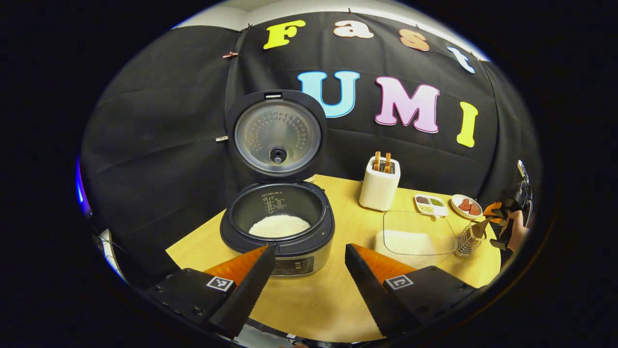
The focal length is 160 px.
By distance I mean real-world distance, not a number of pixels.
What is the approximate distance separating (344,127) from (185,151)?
34.66 inches

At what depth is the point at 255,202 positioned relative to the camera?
1.252 ft

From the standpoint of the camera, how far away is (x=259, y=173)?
0.391 meters

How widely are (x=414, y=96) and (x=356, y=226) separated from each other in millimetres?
734

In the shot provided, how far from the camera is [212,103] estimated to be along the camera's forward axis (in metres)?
0.710

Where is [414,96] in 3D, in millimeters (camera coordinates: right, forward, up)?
(515, 525, 452)

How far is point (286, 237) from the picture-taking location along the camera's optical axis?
0.774ft

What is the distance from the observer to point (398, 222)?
44.0cm

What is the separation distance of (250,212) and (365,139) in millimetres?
645

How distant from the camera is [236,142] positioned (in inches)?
13.27

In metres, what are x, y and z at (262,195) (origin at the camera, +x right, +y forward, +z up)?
(-0.126, 0.394, -0.054)

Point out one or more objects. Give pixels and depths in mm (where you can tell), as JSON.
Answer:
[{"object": "white toaster", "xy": [380, 184], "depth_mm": 474}, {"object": "wooden spoon", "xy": [480, 227]}, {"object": "wire chopstick holder", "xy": [466, 239]}, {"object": "black rice cooker", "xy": [277, 227], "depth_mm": 370}]

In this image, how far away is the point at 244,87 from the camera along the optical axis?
30.87 inches

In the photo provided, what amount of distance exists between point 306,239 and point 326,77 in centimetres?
82.8

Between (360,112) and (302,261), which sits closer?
(302,261)

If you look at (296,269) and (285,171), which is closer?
(296,269)

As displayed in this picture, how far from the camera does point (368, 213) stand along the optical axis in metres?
0.512

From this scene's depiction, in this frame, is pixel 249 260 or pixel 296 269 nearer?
pixel 249 260
